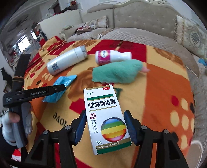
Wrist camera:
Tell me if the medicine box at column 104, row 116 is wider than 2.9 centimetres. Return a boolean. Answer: true
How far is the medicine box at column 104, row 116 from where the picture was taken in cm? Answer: 10.4 centimetres
